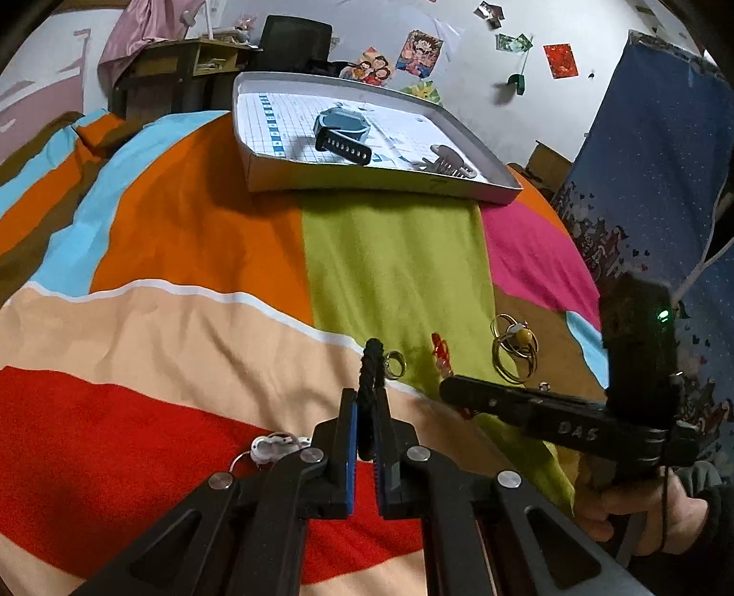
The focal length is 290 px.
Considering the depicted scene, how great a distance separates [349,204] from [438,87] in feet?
7.111

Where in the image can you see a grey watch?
(343, 128)

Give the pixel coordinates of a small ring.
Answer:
[396, 362]

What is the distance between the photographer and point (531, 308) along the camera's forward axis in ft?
1.085

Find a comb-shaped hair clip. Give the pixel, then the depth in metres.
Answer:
(448, 161), 0.296 metres

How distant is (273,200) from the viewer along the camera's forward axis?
23.7 cm

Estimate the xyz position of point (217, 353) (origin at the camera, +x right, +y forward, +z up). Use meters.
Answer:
(-0.089, 0.157, -0.031)

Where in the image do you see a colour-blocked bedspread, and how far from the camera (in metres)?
(176, 239), 0.203 metres

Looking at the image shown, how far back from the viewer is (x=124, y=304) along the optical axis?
0.151 m

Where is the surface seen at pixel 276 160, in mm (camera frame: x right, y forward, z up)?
(-67, 197, 105)

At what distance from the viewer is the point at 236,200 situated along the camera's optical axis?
225 mm

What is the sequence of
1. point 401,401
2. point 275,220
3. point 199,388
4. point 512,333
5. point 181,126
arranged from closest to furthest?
point 199,388 → point 401,401 → point 275,220 → point 512,333 → point 181,126

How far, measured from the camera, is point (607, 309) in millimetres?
144

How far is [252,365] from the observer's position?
160 millimetres

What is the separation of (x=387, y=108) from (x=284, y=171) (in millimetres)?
314

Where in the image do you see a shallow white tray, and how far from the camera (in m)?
[267, 181], 0.213 m

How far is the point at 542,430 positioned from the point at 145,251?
1.012 ft

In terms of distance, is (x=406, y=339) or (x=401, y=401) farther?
(x=406, y=339)

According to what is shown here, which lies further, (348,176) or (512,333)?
(512,333)

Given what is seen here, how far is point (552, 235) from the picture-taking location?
403 millimetres

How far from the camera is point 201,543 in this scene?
3.5 cm

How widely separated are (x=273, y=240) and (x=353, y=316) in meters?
0.088
